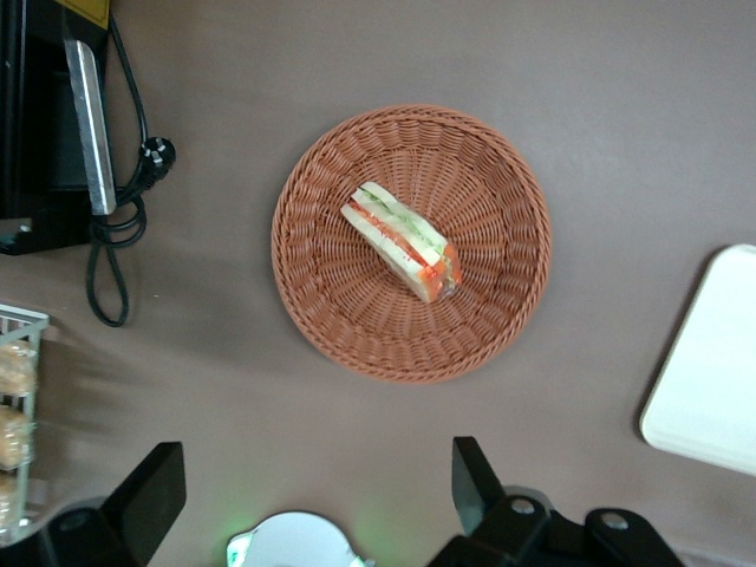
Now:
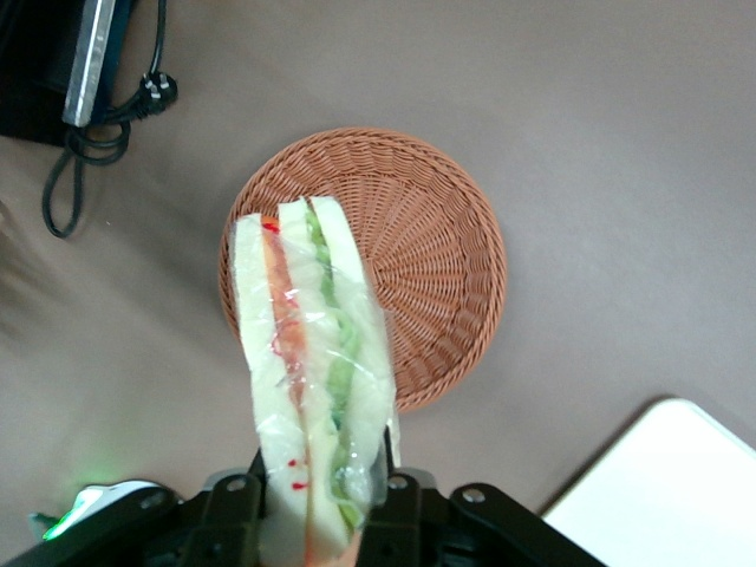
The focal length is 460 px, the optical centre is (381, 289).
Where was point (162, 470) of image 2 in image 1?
[293, 497]
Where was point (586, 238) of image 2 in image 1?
[596, 134]
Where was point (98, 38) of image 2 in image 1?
[96, 126]
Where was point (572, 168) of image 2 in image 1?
[560, 76]
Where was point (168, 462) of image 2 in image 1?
[295, 488]
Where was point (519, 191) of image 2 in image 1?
[520, 117]
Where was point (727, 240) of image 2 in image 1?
[725, 84]
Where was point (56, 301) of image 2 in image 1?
[136, 386]
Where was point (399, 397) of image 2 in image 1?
[487, 343]
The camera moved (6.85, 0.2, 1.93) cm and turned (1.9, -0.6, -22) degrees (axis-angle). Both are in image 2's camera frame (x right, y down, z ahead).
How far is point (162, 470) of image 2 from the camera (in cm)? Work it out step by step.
Same point in image 1: (293, 497)
Lens distortion: small
With the camera's turn undone = (293, 497) rotated by (-1.9, 0.6, 22) degrees = (221, 467)
Parallax in x = 221 − 162 = 59 px
Pixels from centre = 221 − 381 = -160 px
Depth = (focal length × move right − pixels from centre × move ahead) ÷ parallax = (460 × 6.85 − (-160) × 1.93) ÷ 59 = (3151 − (-308.8)) ÷ 59 = 3459.8 ÷ 59 = 58.6 cm
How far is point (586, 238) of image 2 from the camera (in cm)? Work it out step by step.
Same point in image 1: (596, 134)
Lens distortion: small
With the camera's turn undone = (596, 134) rotated by (-1.9, 0.6, 22) degrees = (640, 242)
Parallax in x = 640 − 586 = 54 px
Pixels from centre = 640 − 381 = 259 px
Depth = (focal length × move right − pixels from centre × move ahead) ÷ parallax = (460 × 6.85 − 259 × 1.93) ÷ 54 = (3151 − 499.87) ÷ 54 = 2651.13 ÷ 54 = 49.1 cm
